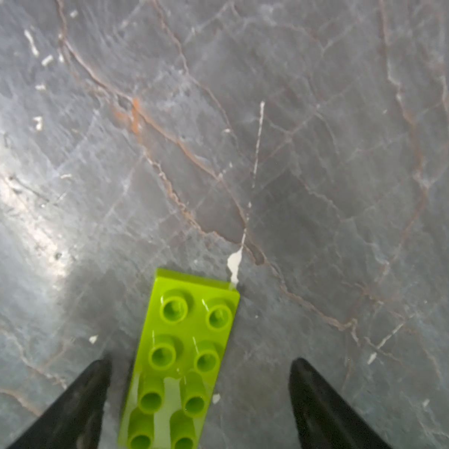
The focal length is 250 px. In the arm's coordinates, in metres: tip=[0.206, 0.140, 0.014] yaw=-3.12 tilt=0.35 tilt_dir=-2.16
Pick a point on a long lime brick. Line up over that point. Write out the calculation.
Long lime brick: at (183, 357)
Where the gripper would land: (202, 366)
Gap right in the image ≈ -0.008 m
Gap up in the image ≈ 0.005 m
Image right, in the arm's axes = (cos(yaw), sin(yaw)) = (cos(-3.12), sin(-3.12)) = (-1.000, -0.022)
Image up, in the arm's axes = (-sin(yaw), cos(yaw)) = (0.022, -1.000)
Move = gap right · image right + gap up · image up = -0.008 · (-1.000, -0.022) + 0.005 · (0.022, -1.000) = (0.008, -0.005) m
Target = tip + move = (0.206, 0.140) + (0.008, -0.005) = (0.214, 0.135) m
Length of the move = √(0.008² + (-0.005)²) = 0.009 m
Lined up before moving (within 0.02 m)? 0.009 < 0.02, so yes
